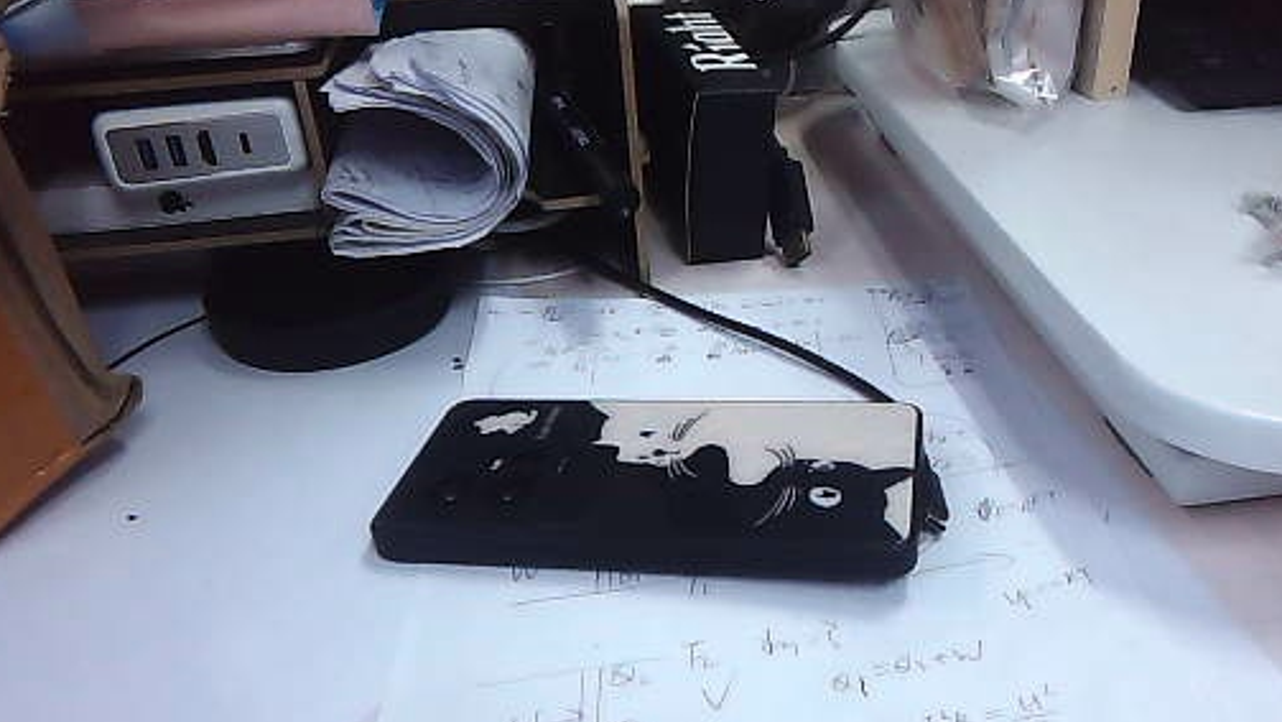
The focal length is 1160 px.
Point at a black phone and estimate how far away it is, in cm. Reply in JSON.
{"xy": [658, 486], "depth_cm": 36.0}
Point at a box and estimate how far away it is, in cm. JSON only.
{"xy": [1, 396], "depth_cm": 36.8}
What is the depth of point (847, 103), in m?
0.72
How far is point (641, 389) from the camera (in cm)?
44.1
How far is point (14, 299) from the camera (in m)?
0.37
